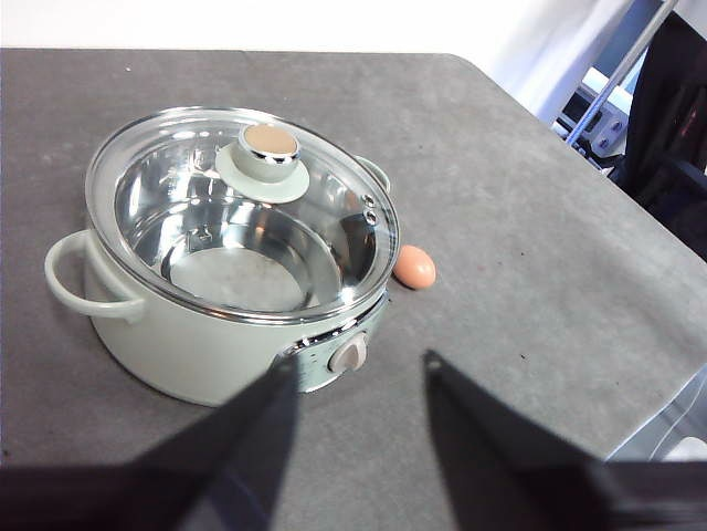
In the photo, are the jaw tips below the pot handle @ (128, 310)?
Yep

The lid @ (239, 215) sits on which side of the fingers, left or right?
Left

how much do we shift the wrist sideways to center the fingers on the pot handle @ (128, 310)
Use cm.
Left by 14.8 cm

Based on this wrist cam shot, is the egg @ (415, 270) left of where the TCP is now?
Nope

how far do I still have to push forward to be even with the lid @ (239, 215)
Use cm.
About 36.9 cm

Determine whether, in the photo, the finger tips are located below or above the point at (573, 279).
Below

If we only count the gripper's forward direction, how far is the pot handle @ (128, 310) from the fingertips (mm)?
About 183 mm

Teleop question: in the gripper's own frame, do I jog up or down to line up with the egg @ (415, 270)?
Down

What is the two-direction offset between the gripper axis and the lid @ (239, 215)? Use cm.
Left by 12.0 cm / down by 5.3 cm

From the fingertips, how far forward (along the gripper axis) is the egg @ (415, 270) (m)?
About 0.420 m

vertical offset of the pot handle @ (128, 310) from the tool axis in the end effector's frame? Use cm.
Down by 6.6 cm

